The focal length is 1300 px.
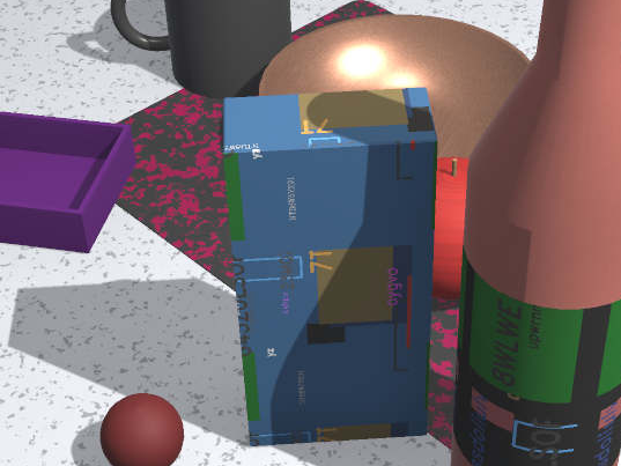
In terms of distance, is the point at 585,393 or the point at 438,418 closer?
the point at 585,393

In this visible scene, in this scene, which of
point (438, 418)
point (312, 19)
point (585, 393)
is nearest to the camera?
point (585, 393)

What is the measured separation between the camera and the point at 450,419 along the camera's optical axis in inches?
25.53

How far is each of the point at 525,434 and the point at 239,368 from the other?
0.190 meters

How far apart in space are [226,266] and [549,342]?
27.8cm

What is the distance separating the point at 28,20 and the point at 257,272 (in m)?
0.469

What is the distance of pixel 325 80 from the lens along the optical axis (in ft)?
2.793

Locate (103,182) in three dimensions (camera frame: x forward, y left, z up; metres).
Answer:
(0.764, 0.122, 0.030)

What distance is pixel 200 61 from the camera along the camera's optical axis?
2.809ft

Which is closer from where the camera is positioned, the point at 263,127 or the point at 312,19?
the point at 263,127

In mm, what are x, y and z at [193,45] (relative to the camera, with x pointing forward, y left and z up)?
(850, 77, 123)

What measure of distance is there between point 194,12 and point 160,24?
122 millimetres

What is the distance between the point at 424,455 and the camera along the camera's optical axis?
0.633 metres

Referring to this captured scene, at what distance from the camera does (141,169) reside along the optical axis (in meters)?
0.814

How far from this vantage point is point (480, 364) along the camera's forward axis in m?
0.533

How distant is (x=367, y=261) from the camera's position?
0.564m

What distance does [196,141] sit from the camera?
32.87 inches
